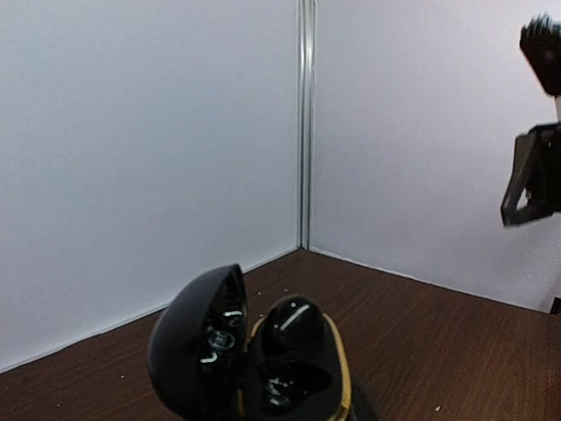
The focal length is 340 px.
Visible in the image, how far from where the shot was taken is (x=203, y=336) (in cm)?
6.9

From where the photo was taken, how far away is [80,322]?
52.9cm

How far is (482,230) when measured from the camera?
67.7 centimetres

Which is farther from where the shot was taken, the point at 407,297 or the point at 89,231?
the point at 407,297

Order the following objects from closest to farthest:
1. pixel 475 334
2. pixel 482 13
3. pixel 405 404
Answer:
pixel 405 404 → pixel 475 334 → pixel 482 13

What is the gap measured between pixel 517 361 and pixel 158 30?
86.7cm

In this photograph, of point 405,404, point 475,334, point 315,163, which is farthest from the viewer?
point 315,163

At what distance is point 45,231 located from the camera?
1.550 feet

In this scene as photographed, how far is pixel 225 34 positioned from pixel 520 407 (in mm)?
871

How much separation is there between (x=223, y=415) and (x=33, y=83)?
1.887ft

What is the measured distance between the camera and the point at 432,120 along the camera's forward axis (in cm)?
71.0

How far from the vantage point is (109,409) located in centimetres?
37.3

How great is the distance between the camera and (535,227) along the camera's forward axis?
595mm

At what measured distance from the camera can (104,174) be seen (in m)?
0.54

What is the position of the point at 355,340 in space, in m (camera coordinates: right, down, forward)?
(0.126, 0.220, 0.539)

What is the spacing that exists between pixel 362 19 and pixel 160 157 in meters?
0.60

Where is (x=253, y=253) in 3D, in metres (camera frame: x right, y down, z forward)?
(-0.070, 0.108, 0.858)

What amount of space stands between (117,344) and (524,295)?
2.773ft

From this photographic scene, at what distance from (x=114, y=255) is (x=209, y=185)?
0.825ft

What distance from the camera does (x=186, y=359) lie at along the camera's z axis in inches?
2.51

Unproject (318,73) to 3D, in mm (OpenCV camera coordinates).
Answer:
(101, -375, 886)
